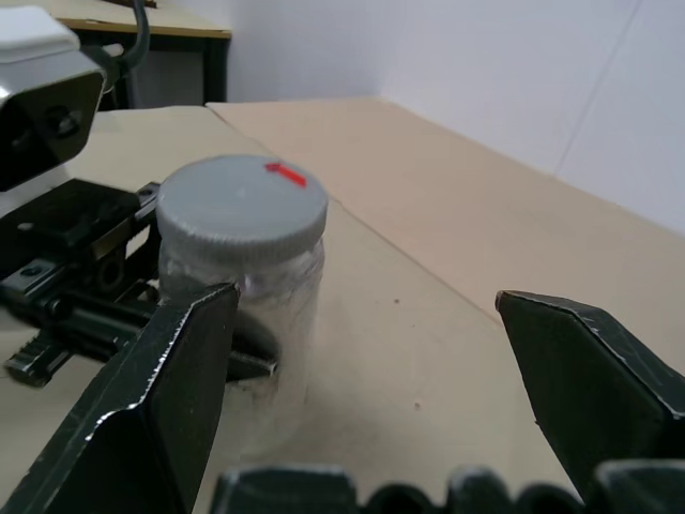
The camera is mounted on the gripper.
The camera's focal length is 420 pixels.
Question: Give your best guess for how wide the grey lid at column 237, row 209 is. I need it in cm. Return JSON.
Answer: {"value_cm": 5.5}

Question: What's the distance from my viewpoint to the grey lid at column 237, row 209 (cm)? Return JSON.
Answer: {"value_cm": 13.0}

